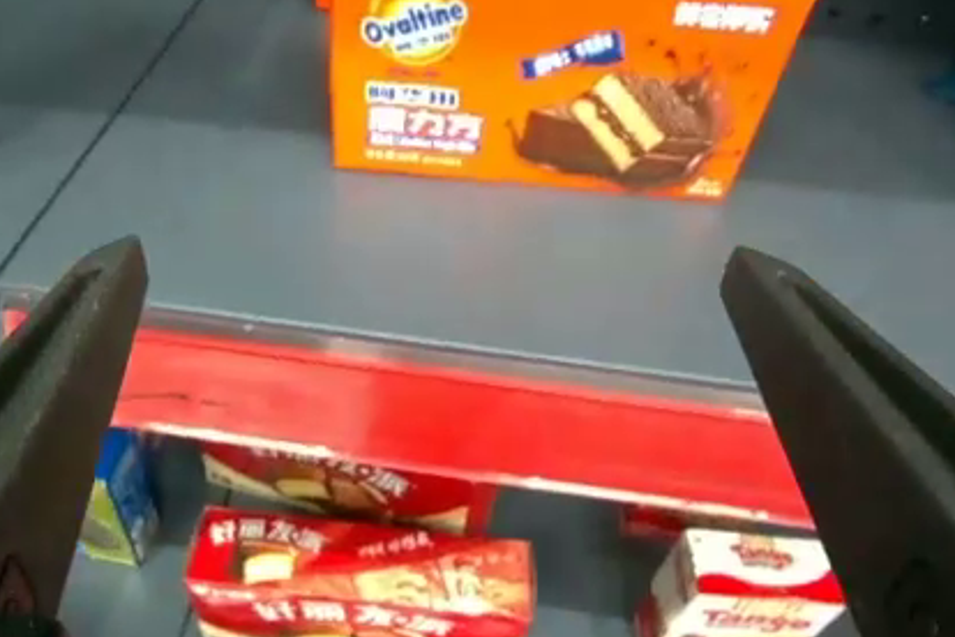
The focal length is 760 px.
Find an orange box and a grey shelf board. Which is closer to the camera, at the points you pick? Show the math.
Orange box: at (561, 54), depth ≈ 28.0 cm
Grey shelf board: at (900, 192), depth ≈ 32.7 cm
Depths: 28.0 < 32.7
Closer: orange box
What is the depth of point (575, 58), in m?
0.280
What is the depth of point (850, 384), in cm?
9.1
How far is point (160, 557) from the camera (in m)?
0.602
